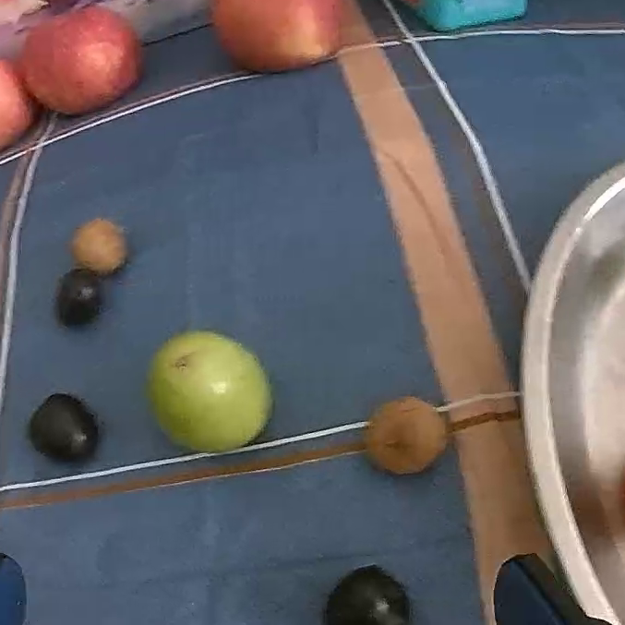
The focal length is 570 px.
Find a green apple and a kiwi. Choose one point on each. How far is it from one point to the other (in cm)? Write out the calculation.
Green apple: at (208, 391), depth ≈ 17.2 cm
Kiwi: at (405, 434), depth ≈ 17.3 cm
Difference in the image plane ≈ 6.3 cm
Depth difference = 17.3 − 17.2 = 0.1 cm
Distance = √(difference in the image plane² + depth difference²) = √(6.3² + 0.1²) = 6.3 cm
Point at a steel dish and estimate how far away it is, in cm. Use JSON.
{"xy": [553, 316], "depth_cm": 16.3}
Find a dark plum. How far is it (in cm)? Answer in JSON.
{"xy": [366, 606], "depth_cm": 15.8}
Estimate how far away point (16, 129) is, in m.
0.33
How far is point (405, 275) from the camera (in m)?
0.21
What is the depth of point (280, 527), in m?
0.19
